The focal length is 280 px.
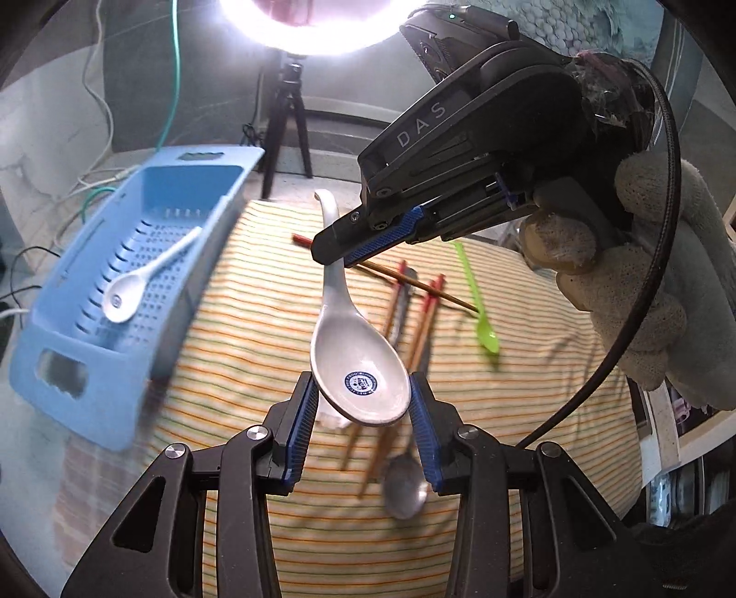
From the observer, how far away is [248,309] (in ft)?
0.755

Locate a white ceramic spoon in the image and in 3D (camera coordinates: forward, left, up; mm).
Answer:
(340, 331), at (133, 11, -12)

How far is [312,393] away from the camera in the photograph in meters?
0.108

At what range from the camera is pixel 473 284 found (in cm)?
30.2

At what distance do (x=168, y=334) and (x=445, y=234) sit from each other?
20.3 centimetres

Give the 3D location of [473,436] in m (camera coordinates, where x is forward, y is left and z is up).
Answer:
(0.073, -0.033, -0.039)

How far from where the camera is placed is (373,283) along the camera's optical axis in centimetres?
27.9

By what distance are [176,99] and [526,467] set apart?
48.7cm

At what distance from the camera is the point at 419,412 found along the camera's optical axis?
9.5 centimetres

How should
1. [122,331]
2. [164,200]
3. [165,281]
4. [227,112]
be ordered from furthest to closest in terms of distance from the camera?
[227,112] > [164,200] > [165,281] > [122,331]

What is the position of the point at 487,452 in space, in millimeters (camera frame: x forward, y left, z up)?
(65, -34, -41)

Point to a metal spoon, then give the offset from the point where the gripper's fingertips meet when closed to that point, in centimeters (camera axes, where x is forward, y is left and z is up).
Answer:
[404, 487], offset (3.2, -2.8, -8.9)

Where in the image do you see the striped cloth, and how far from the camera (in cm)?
(257, 350), 21.0 cm

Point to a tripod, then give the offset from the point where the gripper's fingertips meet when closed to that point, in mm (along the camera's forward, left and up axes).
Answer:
(276, 128), offset (194, 120, 281)

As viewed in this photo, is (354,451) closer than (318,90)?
Yes

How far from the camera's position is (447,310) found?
276mm

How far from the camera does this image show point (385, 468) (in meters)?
0.171

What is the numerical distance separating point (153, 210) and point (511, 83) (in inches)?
16.77

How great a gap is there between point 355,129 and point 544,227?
44.8 cm

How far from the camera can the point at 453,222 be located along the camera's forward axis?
148 mm

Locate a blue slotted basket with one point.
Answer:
[91,367]

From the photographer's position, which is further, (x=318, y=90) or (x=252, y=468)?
(x=318, y=90)
